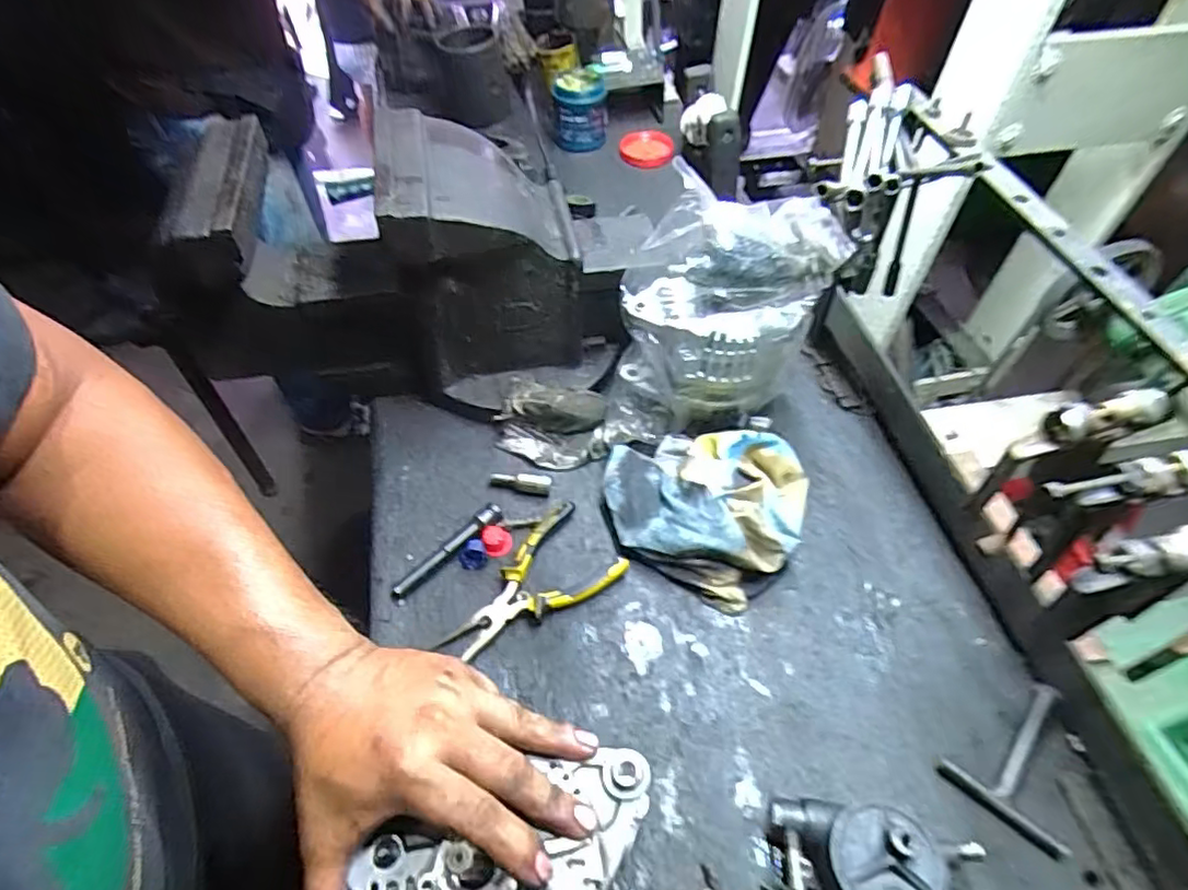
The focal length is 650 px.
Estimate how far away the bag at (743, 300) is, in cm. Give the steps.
Edges: (827, 209), (609, 443)
True size across the view ≈ 32.1 cm
Size in the image = √((827 - 609)² + (443 - 209)²) = 320 px
Distance from the camera = focal length × true size / size in the image = 650 × 32.1 / 320 = 65.2 cm
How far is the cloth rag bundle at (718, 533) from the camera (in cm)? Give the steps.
Edges: (601, 496), (808, 496)
True size across the view ≈ 21.4 cm
Size in the image = 808 - 601 = 207 px
Distance from the camera = focal length × true size / size in the image = 650 × 21.4 / 207 = 67.2 cm
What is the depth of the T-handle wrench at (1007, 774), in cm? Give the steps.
Edges: (1049, 685), (1050, 856)
True size across the view ≈ 14.2 cm
Size in the image = √((1050 - 1049)² + (856 - 685)²) = 171 px
Distance from the camera = focal length × true size / size in the image = 650 × 14.2 / 171 = 54.0 cm
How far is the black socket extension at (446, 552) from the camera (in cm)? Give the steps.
Edges: (390, 596), (500, 507)
True size across the view ≈ 14.1 cm
Size in the image = √((500 - 390)² + (596 - 507)²) = 141 px
Distance from the camera = focal length × true size / size in the image = 650 × 14.1 / 141 = 65.0 cm
